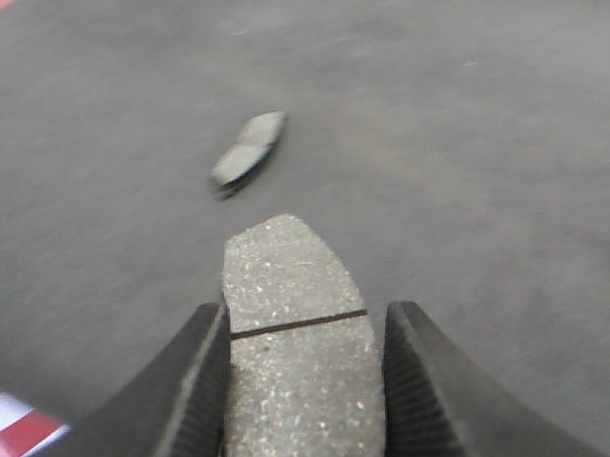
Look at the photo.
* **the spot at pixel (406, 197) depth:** 49cm.
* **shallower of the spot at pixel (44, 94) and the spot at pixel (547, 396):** The spot at pixel (547, 396).
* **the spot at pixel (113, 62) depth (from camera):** 68cm.
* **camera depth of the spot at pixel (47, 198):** 54cm.
